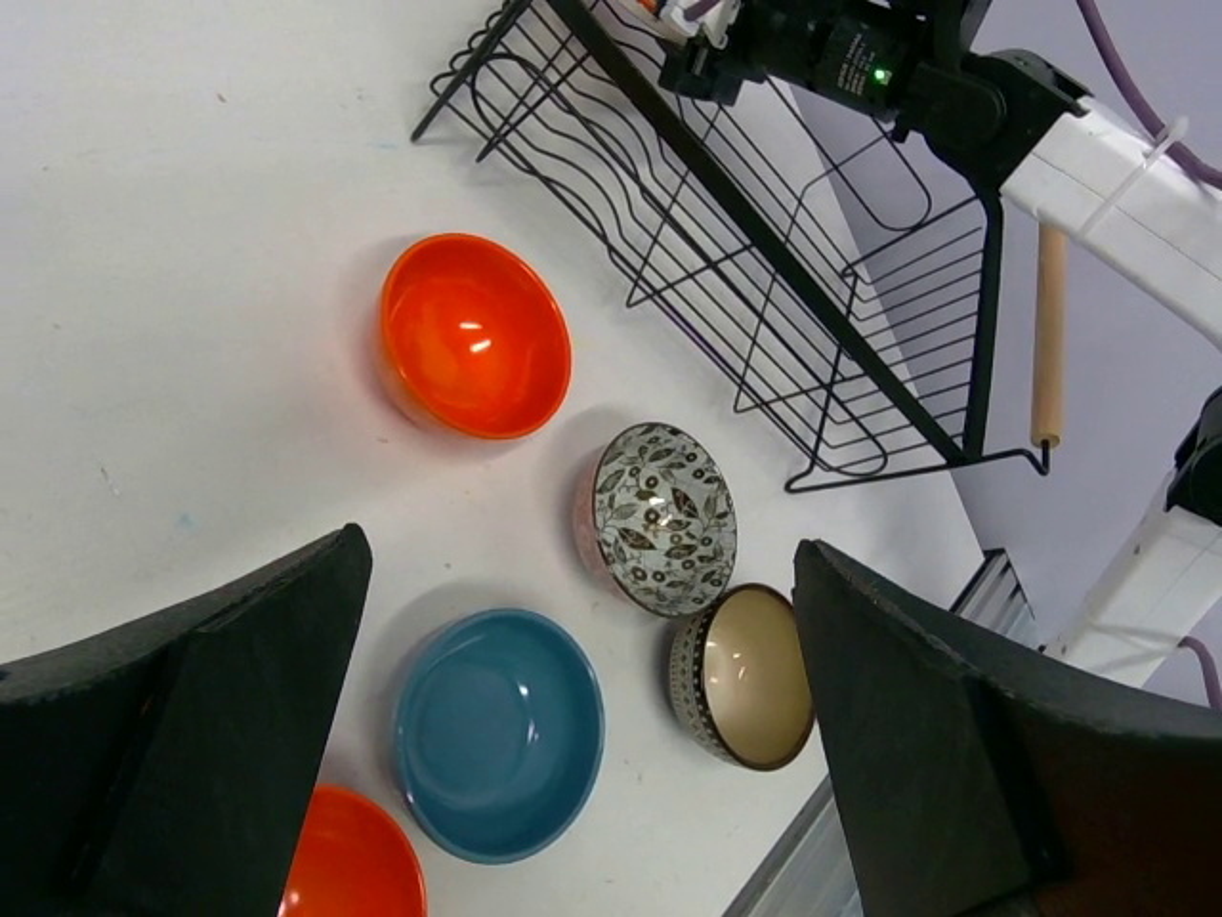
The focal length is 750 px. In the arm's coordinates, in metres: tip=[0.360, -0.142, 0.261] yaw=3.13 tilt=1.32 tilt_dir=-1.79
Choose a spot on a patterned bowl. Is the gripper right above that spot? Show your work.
Patterned bowl: at (655, 526)
Going straight down, the gripper lands at: (245, 655)
Error right in the image: about 0.235 m
Error up in the image: about 0.104 m
Image right, in the arm's axes = (cos(yaw), sin(yaw)) = (cos(3.13), sin(3.13)) = (-1.000, 0.012)
Image up, in the arm's axes = (-sin(yaw), cos(yaw)) = (-0.012, -1.000)
Move = error right * image right + error up * image up = 0.235 * (-1.000, 0.012) + 0.104 * (-0.012, -1.000) = (-0.236, -0.101) m
New position = tip + move = (0.360, -0.142) + (-0.236, -0.101) = (0.124, -0.243) m
Distance to move = sqrt((-0.236)^2 + (-0.101)^2) = 0.257 m
Lined up (within 0.02 m)? 0.257 >= 0.02, so no
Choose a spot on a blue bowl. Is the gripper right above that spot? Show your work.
Blue bowl: at (499, 717)
Going straight down, the gripper lands at: (245, 655)
Error right in the image: about 0.129 m
Error up in the image: about -0.021 m
Image right, in the arm's axes = (cos(yaw), sin(yaw)) = (cos(3.13), sin(3.13)) = (-1.000, 0.012)
Image up, in the arm's axes = (-sin(yaw), cos(yaw)) = (-0.012, -1.000)
Move = error right * image right + error up * image up = 0.129 * (-1.000, 0.012) + (-0.021) * (-0.012, -1.000) = (-0.129, 0.023) m
New position = tip + move = (0.360, -0.142) + (-0.129, 0.023) = (0.231, -0.119) m
Distance to move = sqrt((-0.129)^2 + 0.023^2) = 0.131 m
Lined up (within 0.02 m)? 0.131 >= 0.02, so no
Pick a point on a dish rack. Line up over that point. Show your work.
Dish rack: at (732, 214)
Going straight down, the gripper lands at: (245, 655)
Error right in the image: about 0.168 m
Error up in the image: about 0.236 m
Image right, in the arm's axes = (cos(yaw), sin(yaw)) = (cos(3.13), sin(3.13)) = (-1.000, 0.012)
Image up, in the arm's axes = (-sin(yaw), cos(yaw)) = (-0.012, -1.000)
Move = error right * image right + error up * image up = 0.168 * (-1.000, 0.012) + 0.236 * (-0.012, -1.000) = (-0.171, -0.234) m
New position = tip + move = (0.360, -0.142) + (-0.171, -0.234) = (0.189, -0.376) m
Distance to move = sqrt((-0.171)^2 + (-0.234)^2) = 0.290 m
Already lined up (within 0.02 m)? 0.290 >= 0.02, so no
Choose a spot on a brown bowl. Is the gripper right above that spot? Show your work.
Brown bowl: at (739, 688)
Going straight down, the gripper lands at: (245, 655)
Error right in the image: about 0.311 m
Error up in the image: about 0.005 m, after correcting for the viewing angle (in raw pixels, the point is below the landing spot)
Image right, in the arm's axes = (cos(yaw), sin(yaw)) = (cos(3.13), sin(3.13)) = (-1.000, 0.012)
Image up, in the arm's axes = (-sin(yaw), cos(yaw)) = (-0.012, -1.000)
Move = error right * image right + error up * image up = 0.311 * (-1.000, 0.012) + 0.005 * (-0.012, -1.000) = (-0.311, -0.001) m
New position = tip + move = (0.360, -0.142) + (-0.311, -0.001) = (0.049, -0.143) m
Distance to move = sqrt((-0.311)^2 + (-0.001)^2) = 0.311 m
Lined up (within 0.02 m)? 0.311 >= 0.02, so no
